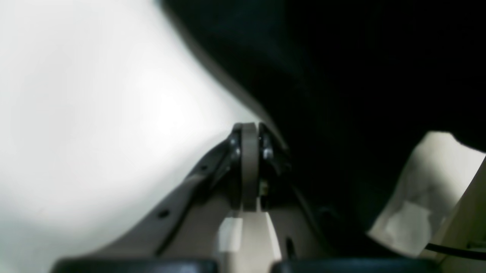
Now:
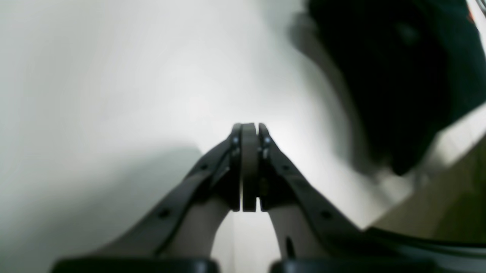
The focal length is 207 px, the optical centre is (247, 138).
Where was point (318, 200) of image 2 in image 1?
on the gripper
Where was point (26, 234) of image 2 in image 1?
out of view
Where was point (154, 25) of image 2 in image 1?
out of view
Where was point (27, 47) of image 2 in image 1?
out of view
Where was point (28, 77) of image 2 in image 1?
out of view
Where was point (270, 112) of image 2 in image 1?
hidden
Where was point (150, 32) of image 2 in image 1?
out of view
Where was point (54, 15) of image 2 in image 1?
out of view
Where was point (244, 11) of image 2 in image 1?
[105, 51]
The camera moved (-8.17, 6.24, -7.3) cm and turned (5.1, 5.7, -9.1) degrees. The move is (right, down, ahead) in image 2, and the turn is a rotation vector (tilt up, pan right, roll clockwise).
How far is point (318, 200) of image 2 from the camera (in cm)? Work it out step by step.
Same point in image 1: it moves with the camera, so can't triangulate
Depth by eye ≈ 6.8 cm
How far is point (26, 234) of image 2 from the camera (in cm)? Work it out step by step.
Same point in image 1: out of view, so can't triangulate
Depth by eye ≈ 10.9 cm
